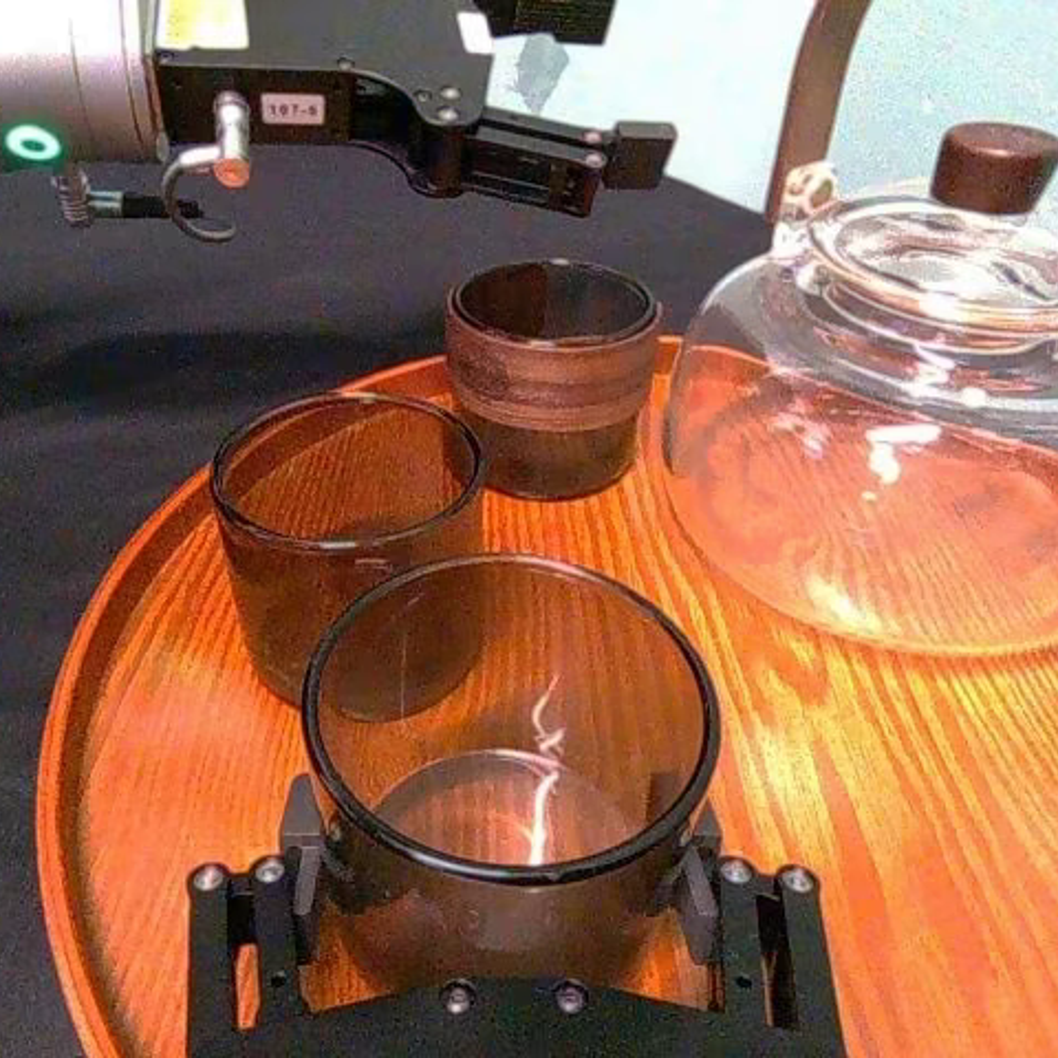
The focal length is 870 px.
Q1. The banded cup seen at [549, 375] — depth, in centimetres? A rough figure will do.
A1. ~27 centimetres

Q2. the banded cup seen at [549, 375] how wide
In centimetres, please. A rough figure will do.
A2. ~7 centimetres

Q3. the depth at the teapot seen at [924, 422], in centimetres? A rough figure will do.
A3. ~21 centimetres

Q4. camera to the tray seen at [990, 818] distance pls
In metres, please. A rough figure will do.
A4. ~0.20 metres

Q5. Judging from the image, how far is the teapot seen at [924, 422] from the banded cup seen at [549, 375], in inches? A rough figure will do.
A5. ~4 inches

